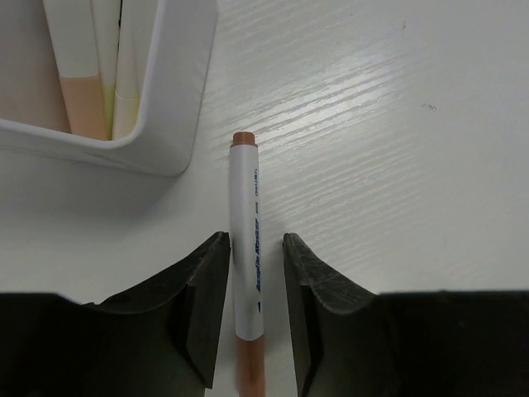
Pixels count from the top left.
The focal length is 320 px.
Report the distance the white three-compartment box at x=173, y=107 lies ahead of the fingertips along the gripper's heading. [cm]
1.1 centimetres
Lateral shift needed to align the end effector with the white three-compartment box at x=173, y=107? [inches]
1.0 inches to the left
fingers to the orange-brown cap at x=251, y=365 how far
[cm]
5.7 centimetres
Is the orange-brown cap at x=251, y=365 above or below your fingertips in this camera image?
below
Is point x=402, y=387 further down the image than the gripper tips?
yes
